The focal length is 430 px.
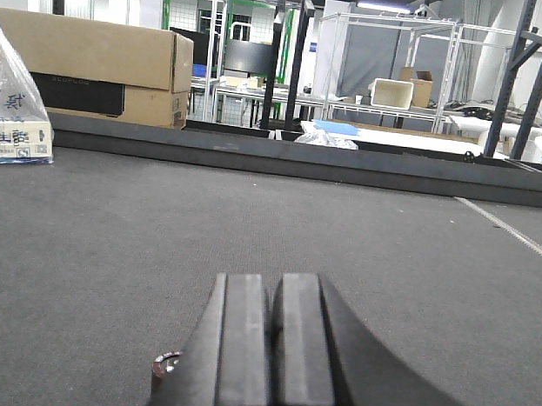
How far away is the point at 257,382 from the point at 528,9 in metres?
2.227

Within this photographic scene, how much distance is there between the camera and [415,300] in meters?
0.514

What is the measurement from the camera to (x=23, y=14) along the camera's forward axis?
0.926 m

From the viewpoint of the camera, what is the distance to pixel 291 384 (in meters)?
0.079

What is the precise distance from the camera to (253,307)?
97 millimetres

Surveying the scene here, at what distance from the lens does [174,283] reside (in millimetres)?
473

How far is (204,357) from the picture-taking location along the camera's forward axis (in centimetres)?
8.5

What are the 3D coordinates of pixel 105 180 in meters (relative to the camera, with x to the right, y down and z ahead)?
(-0.303, -0.042, 0.795)

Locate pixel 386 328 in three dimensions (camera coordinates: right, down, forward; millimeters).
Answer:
(118, 128, 448)

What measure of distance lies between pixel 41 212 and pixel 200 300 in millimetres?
315

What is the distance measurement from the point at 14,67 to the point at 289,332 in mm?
940

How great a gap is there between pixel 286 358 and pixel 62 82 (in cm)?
105.2

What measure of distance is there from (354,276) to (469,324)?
13.8 cm

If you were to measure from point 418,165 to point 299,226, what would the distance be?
44.5 centimetres

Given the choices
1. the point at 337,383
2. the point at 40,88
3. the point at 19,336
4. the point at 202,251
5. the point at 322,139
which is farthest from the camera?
the point at 322,139

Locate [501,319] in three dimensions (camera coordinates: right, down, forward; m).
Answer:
(0.260, 0.131, 0.498)

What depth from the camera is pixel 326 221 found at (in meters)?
0.735

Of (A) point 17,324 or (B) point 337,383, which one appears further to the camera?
(A) point 17,324

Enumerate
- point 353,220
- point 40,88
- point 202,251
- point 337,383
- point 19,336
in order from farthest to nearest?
point 40,88 → point 353,220 → point 202,251 → point 19,336 → point 337,383

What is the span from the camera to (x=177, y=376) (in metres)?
0.080

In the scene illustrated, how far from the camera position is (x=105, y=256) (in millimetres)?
512

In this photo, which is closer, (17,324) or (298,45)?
(17,324)
